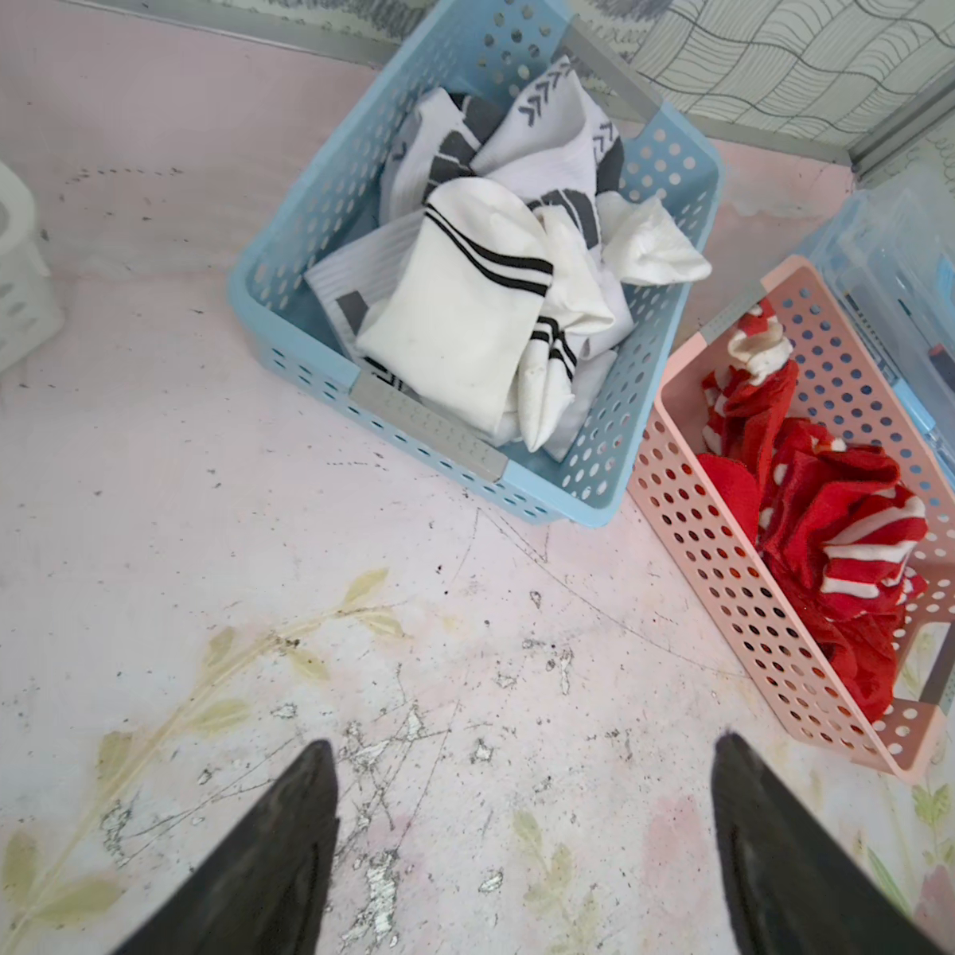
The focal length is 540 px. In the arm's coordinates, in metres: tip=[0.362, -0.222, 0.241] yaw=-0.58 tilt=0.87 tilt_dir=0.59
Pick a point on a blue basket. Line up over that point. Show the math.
Blue basket: at (424, 430)
Spot straight below the gripper: (348, 690)
Error right in the picture ≈ 0.011 m
Error up in the picture ≈ 0.110 m
Picture right, in the arm's axes = (cos(yaw), sin(yaw)) = (cos(-0.58), sin(-0.58)) = (0.836, -0.548)
Picture up, in the arm's axes = (-sin(yaw), cos(yaw)) = (0.548, 0.836)
Move = error right * picture right + error up * picture up = 0.011 * (0.836, -0.548) + 0.110 * (0.548, 0.836) = (0.069, 0.086) m
New position = tip + move = (0.362, -0.222) + (0.069, 0.086) = (0.431, -0.136) m
Length of the move = sqrt(0.069^2 + 0.086^2) = 0.110 m
Lined up before the move (within 0.02 m)? 0.110 >= 0.02, so no
